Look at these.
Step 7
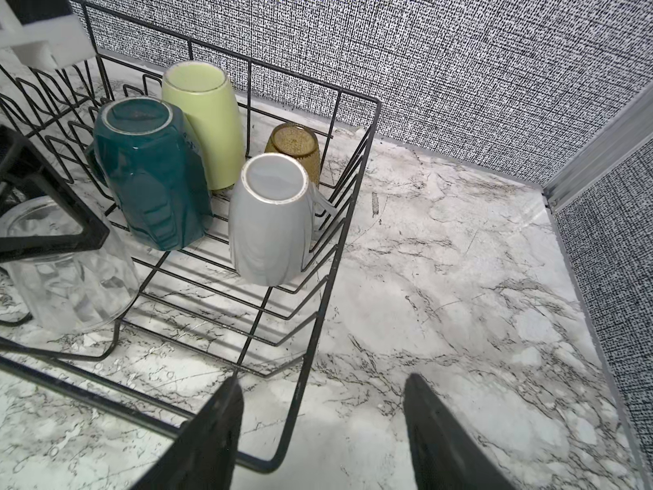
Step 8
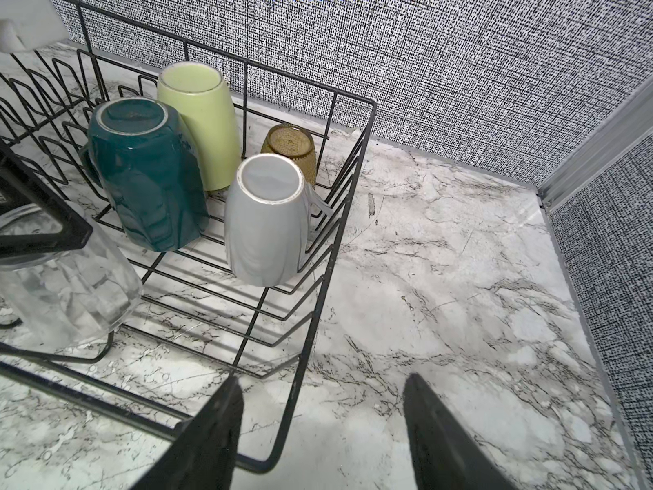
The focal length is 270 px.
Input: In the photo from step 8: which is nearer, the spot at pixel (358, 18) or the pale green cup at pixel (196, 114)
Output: the pale green cup at pixel (196, 114)
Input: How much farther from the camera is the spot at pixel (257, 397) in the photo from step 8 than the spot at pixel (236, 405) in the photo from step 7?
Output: 6.2 inches
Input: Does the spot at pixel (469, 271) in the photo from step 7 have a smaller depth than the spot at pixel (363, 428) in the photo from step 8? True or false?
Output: false
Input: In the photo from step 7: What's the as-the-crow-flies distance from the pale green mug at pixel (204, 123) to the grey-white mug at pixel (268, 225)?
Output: roughly 5.2 inches
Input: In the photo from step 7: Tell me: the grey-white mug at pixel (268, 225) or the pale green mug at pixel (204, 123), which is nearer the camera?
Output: the grey-white mug
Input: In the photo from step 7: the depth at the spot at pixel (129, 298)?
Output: roughly 9.4 inches
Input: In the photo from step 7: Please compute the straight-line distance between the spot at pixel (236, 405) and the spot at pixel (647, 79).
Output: roughly 24.6 inches
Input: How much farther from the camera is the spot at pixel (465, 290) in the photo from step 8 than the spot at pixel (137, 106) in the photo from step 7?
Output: 5.6 inches
